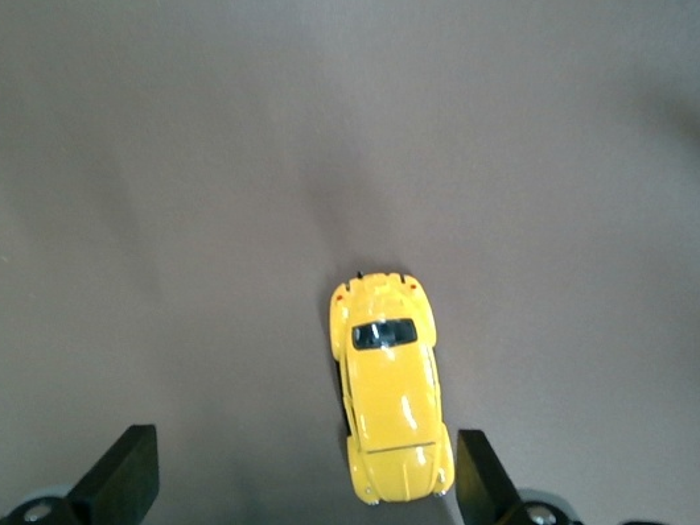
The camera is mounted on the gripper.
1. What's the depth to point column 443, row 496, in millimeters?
About 255 mm.
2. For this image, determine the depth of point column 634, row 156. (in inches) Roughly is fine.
About 9 in.
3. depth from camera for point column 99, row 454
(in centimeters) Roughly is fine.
About 25 cm.
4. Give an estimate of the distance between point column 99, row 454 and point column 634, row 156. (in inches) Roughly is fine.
About 11 in.
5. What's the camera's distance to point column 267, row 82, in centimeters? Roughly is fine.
About 22 cm.
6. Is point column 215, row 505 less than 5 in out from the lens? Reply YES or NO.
NO.
